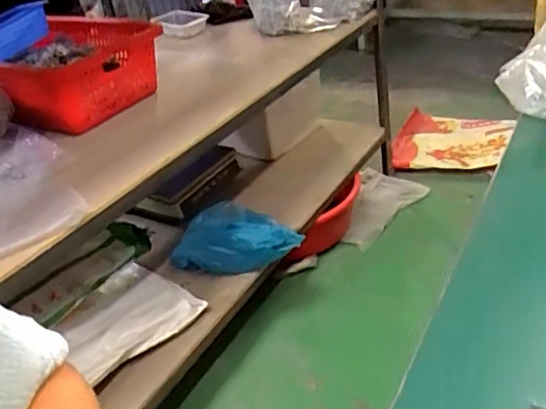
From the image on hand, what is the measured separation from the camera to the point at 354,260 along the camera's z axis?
1545 millimetres

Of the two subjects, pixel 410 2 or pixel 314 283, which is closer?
pixel 314 283

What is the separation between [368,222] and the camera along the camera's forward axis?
165.2 cm

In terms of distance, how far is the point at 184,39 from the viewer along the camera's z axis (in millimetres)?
1588

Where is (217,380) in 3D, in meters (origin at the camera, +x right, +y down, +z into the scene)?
(-0.122, 0.386, 1.270)

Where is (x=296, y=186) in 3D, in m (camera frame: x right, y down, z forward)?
(0.065, -0.052, 1.586)

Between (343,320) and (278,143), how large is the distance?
519 millimetres

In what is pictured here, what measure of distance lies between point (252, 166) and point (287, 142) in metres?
0.131

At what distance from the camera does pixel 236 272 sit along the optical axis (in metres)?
1.268

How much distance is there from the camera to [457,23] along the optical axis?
2660 millimetres

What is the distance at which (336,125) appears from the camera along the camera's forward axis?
1780 millimetres

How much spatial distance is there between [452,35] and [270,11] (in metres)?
1.431

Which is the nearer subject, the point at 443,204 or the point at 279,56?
the point at 279,56

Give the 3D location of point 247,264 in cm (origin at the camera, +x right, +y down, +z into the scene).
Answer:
(-5.5, 13.1, 124.8)

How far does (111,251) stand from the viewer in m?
1.174

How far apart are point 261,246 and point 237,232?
6.3cm

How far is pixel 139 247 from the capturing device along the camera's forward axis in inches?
47.90

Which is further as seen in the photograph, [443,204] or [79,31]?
[443,204]

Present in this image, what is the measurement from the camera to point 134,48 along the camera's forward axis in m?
1.213

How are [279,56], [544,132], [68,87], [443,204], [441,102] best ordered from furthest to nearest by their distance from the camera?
[441,102]
[443,204]
[279,56]
[68,87]
[544,132]

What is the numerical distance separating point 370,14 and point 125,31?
0.625 metres

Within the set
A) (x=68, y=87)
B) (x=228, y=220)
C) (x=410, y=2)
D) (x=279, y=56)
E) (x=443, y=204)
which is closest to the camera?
(x=68, y=87)

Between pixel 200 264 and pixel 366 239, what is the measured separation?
51.8 cm
